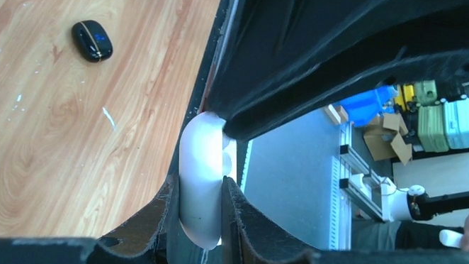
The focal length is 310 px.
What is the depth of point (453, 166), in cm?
356.2
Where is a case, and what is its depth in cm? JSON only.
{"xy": [460, 128], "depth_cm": 343.8}
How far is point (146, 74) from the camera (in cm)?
46.2
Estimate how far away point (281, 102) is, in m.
0.147
